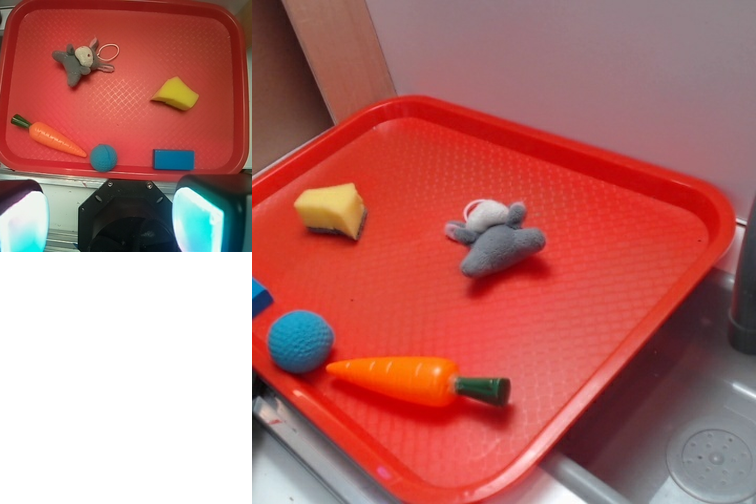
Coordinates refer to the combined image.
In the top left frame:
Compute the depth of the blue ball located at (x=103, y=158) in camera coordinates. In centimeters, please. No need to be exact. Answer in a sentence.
The estimated depth of the blue ball located at (x=103, y=158) from the camera is 25 cm.

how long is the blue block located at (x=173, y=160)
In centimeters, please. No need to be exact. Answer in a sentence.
At full length, the blue block located at (x=173, y=160) measures close to 6 cm.

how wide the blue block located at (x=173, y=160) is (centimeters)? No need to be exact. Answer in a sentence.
A grasp on the blue block located at (x=173, y=160) requires a jaw opening of about 3 cm.

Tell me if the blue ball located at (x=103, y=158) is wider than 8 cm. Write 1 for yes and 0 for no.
0

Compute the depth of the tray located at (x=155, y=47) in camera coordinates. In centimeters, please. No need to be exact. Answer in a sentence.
From where the picture was taken, the tray located at (x=155, y=47) is about 29 cm away.

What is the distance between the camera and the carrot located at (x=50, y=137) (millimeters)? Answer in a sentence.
The carrot located at (x=50, y=137) appears at a camera distance of 268 mm.

